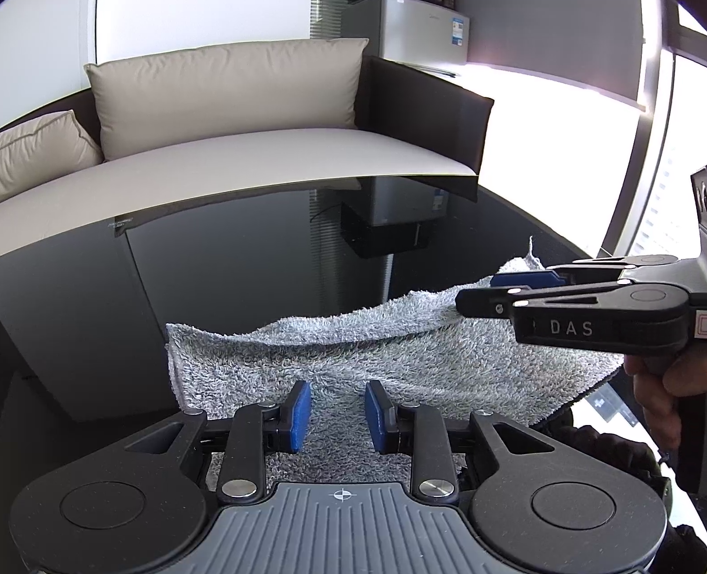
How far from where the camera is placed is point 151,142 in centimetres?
88.8

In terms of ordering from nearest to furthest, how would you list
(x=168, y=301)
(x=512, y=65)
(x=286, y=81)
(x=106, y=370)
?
(x=106, y=370)
(x=168, y=301)
(x=286, y=81)
(x=512, y=65)

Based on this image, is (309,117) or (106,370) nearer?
(106,370)

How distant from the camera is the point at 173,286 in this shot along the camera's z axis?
0.25 m

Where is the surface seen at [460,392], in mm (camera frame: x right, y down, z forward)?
(58, 56, 170)

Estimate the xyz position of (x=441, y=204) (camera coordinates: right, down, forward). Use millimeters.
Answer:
(114, -107, 418)

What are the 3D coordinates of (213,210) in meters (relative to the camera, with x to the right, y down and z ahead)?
(-0.167, -0.095, 0.378)

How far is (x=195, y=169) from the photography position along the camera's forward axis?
0.63 m

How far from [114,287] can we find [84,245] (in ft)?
0.46

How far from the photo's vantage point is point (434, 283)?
0.28 meters

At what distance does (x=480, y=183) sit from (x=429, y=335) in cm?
41.4

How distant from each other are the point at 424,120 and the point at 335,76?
359 mm

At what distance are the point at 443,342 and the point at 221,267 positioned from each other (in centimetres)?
19.4

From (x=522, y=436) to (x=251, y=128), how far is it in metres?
1.14

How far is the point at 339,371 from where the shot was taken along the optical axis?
17.5 centimetres

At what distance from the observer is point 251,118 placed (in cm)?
97.5

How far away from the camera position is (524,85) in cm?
108.1

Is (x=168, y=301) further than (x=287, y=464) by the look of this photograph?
Yes

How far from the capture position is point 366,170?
2.123ft

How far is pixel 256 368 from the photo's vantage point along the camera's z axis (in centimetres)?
18.3

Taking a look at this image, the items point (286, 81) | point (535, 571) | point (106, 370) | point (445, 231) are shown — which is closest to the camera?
point (535, 571)

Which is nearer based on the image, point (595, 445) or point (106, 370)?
point (595, 445)

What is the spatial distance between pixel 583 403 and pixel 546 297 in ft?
0.33
